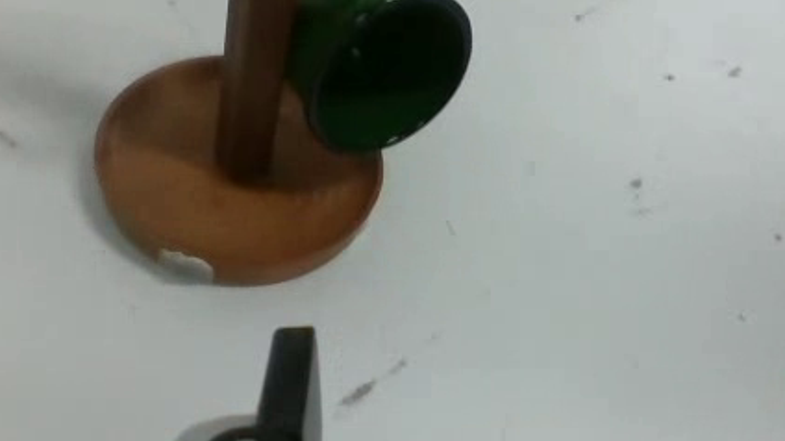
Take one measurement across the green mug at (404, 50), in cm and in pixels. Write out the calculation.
True size: about 8.6 cm
Opposite edges: (292, 33), (468, 61)
Size in pixels = sqrt((468 - 292)^2 + (61 - 33)^2) = 178 px
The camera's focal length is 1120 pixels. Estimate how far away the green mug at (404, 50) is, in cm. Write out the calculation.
Distance = focal length * true size / size in pixels = 1120 * 8.6 / 178 = 54.1 cm
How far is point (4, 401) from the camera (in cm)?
48.5
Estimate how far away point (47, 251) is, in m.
0.537
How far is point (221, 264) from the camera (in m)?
0.529
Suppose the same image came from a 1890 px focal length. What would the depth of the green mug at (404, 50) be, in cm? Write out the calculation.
Distance = focal length * true size / size in pixels = 1890 * 8.6 / 178 = 91.3 cm
